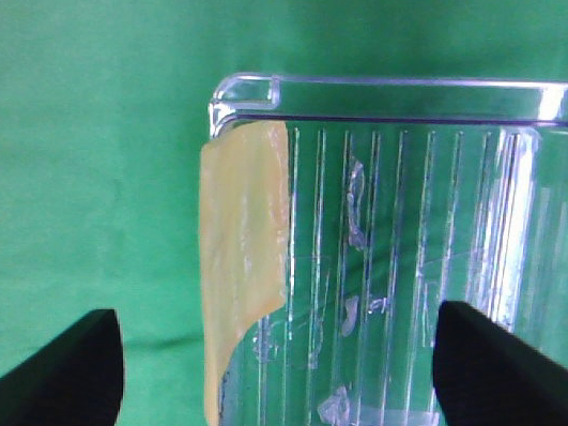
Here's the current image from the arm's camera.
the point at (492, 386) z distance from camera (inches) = 4
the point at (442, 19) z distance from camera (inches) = 8
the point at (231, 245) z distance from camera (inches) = 7
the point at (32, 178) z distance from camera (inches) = 9
